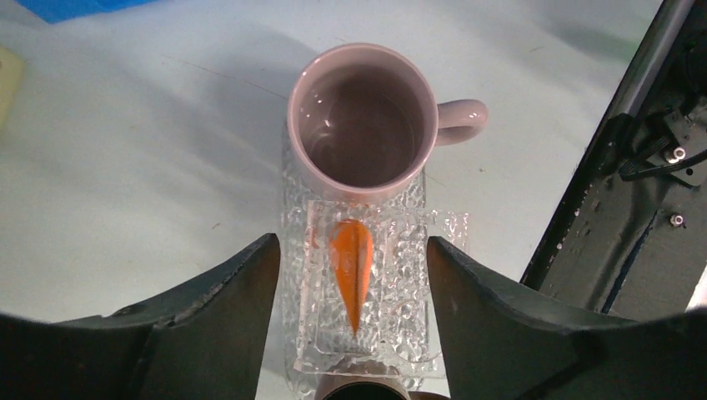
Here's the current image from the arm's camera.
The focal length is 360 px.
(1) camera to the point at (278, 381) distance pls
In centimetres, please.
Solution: around 28.7 centimetres
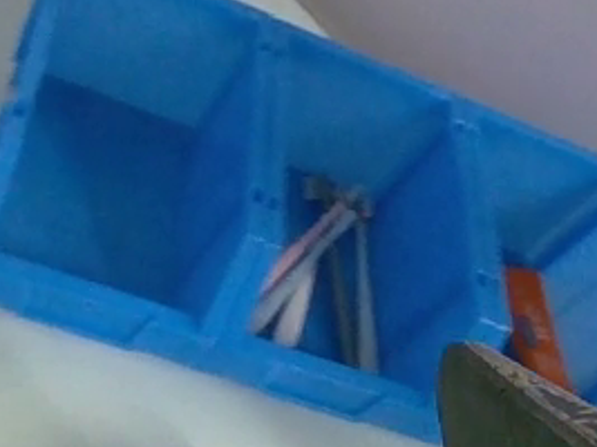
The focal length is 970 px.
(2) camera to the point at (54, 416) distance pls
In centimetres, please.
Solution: around 52.9 centimetres
